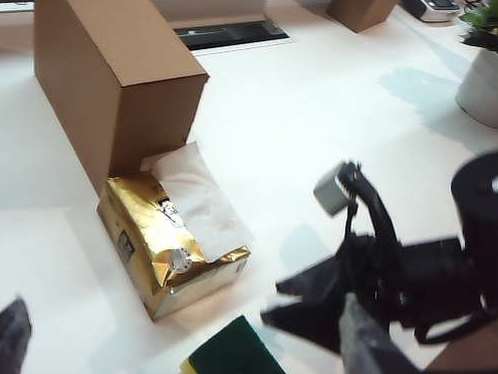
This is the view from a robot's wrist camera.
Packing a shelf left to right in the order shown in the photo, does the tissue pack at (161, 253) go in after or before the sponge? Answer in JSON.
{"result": "before"}
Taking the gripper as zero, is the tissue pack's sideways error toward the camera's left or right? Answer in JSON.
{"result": "left"}
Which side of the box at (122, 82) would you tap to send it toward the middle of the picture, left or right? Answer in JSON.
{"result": "left"}
